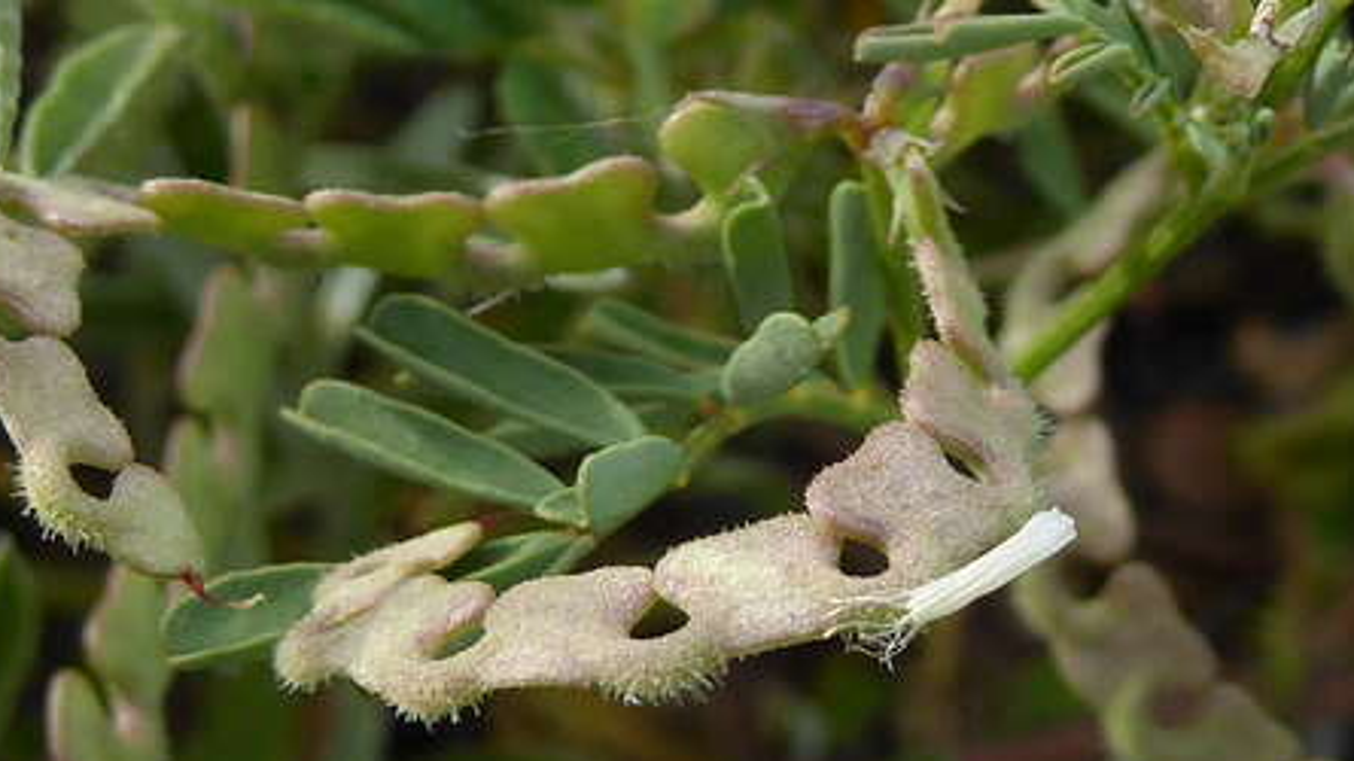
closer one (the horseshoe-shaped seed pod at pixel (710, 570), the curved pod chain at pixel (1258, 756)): The horseshoe-shaped seed pod
